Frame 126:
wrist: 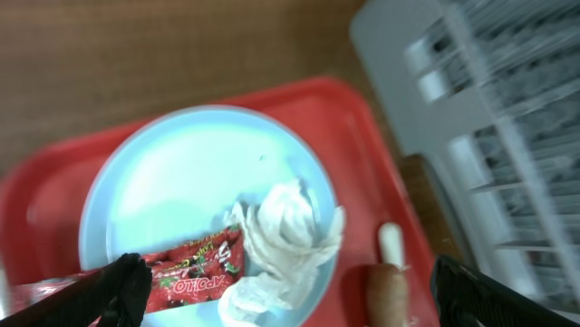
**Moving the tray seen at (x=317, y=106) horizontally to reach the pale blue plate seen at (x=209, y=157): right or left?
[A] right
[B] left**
B

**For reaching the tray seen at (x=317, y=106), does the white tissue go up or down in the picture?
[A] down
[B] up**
B

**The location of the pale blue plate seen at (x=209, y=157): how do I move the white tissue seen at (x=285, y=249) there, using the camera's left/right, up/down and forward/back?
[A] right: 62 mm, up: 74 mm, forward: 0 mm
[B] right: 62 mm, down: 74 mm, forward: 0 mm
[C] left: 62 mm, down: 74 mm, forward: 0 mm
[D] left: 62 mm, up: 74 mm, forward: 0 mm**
D

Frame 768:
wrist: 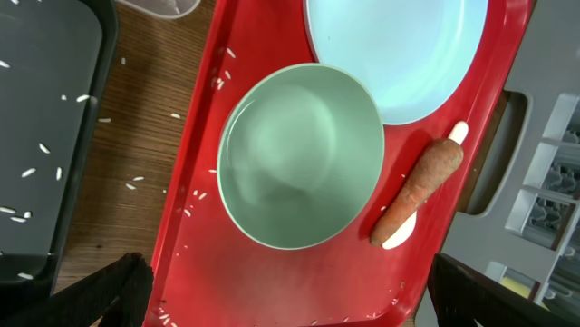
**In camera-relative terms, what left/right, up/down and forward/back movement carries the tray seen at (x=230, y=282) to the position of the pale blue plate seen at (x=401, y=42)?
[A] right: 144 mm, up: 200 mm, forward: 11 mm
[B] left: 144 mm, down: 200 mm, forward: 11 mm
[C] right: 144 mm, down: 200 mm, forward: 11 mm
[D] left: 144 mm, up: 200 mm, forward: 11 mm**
A

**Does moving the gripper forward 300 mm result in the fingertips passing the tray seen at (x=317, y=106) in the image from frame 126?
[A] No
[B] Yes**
B

